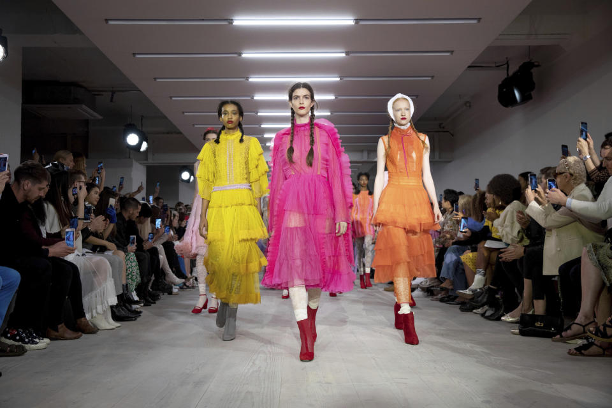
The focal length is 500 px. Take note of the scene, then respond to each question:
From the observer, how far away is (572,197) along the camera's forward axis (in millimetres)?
3016

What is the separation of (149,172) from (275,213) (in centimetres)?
1580

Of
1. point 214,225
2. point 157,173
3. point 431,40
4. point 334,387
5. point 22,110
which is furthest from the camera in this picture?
point 157,173

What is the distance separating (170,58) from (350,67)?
2.43 metres

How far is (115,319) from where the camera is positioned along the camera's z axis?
12.3ft

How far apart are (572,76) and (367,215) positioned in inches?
133

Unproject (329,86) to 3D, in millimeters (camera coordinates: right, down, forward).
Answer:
(365, -1845, 7770)

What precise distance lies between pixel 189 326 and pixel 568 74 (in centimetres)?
620

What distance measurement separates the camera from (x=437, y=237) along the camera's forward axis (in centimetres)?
608

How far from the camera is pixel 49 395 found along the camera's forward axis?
6.13 ft

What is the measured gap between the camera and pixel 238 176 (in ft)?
10.3

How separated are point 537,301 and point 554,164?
15.9 ft

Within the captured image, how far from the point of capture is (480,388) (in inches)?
76.3

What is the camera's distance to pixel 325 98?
8.42m

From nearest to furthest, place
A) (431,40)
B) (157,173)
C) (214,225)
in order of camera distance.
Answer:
(214,225) → (431,40) → (157,173)

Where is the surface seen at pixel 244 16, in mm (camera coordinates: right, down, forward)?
(-663, -2024, 5340)

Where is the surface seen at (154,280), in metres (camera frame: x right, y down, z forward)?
(-1.72, 0.87, 5.62)

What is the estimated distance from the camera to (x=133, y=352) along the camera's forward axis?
8.63 ft

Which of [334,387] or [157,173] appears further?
[157,173]

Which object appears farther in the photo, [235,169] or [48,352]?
[235,169]

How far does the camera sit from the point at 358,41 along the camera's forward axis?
601cm

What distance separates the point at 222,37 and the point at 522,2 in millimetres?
3276

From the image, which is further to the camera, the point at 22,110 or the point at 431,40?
the point at 22,110
